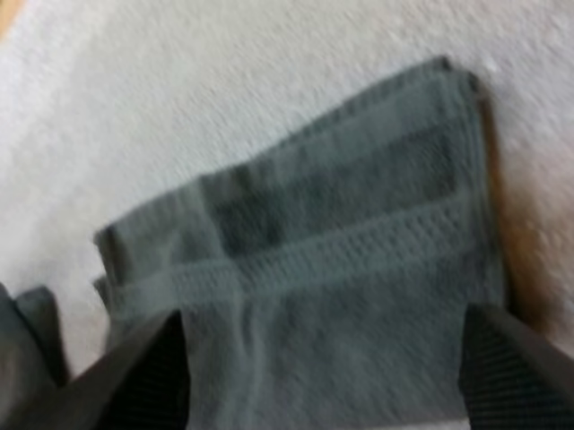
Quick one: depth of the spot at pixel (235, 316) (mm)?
~300 mm.

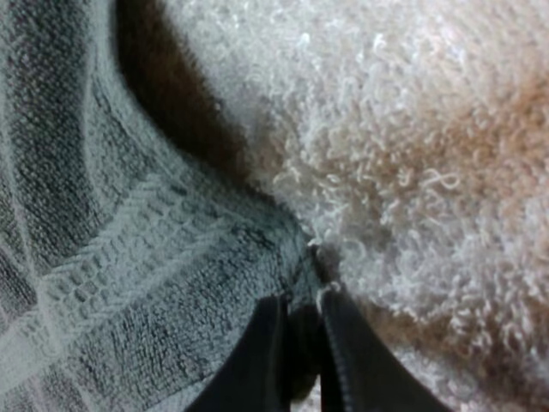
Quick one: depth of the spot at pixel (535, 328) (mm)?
~103 mm.

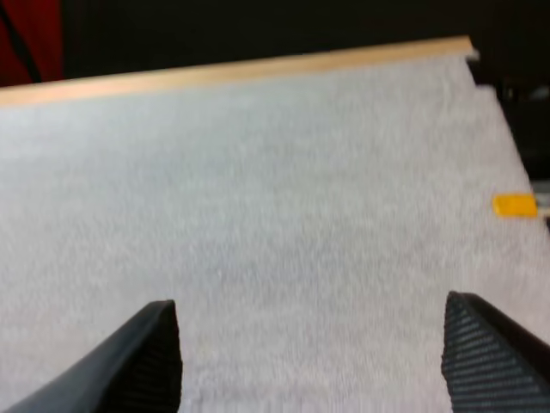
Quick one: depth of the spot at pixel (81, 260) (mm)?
~508 mm.

